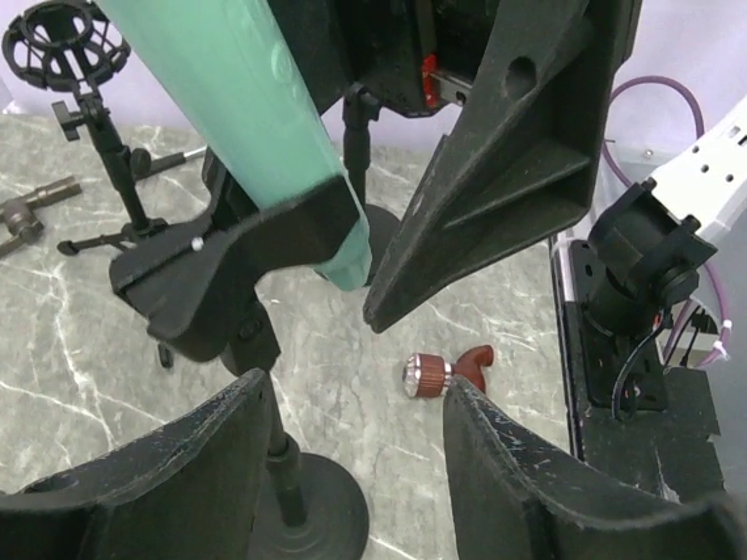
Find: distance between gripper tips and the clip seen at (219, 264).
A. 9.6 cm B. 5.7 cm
B

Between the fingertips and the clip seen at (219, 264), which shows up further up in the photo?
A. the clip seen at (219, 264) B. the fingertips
A

